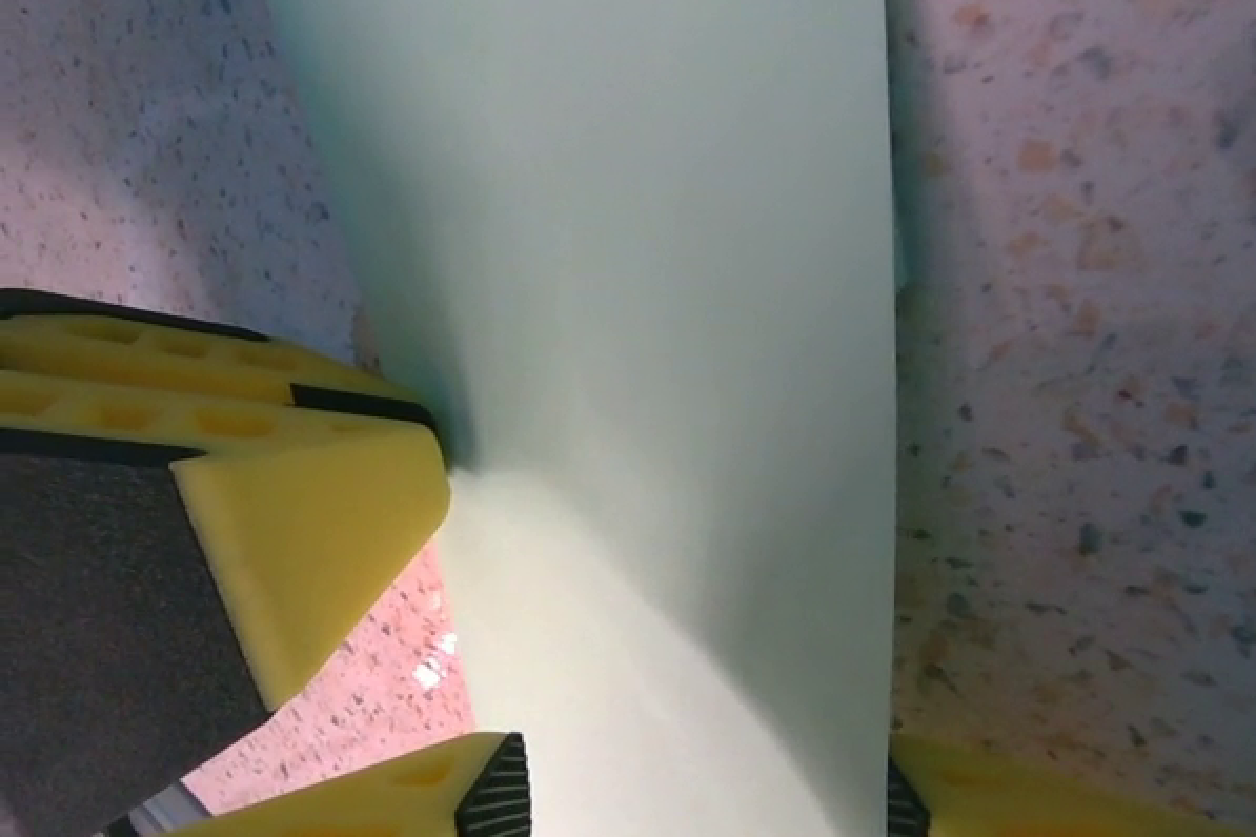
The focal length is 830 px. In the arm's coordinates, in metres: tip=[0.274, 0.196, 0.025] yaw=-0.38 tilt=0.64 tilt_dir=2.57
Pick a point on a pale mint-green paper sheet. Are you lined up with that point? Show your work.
Pale mint-green paper sheet: pixel (604, 165)
Where the gripper would land, going straight down: (776, 689)
Offset right in the image ≈ -0.024 m
Offset up in the image ≈ 0.065 m
Image right, in the arm's axes = (cos(yaw), sin(yaw)) = (cos(-0.38), sin(-0.38)) = (0.929, -0.371)
Image up, in the arm's axes = (-sin(yaw), cos(yaw)) = (0.371, 0.929)
Move = offset right * image right + offset up * image up = -0.024 * (0.929, -0.371) + 0.065 * (0.371, 0.929) = (0.002, 0.069) m
Goal = tip + move = (0.274, 0.196) + (0.002, 0.069) = (0.276, 0.265) m
Distance to move = sqrt(0.002^2 + 0.069^2) = 0.069 m
Lined up (within 0.02 m)? 0.069 >= 0.02, so no
